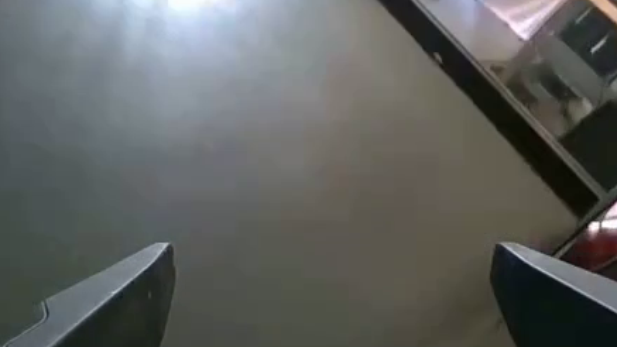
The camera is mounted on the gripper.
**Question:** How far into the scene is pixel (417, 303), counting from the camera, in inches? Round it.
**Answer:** 8in

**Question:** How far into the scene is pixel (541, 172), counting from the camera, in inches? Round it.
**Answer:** 15in

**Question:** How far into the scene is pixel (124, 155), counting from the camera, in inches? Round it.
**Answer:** 7in

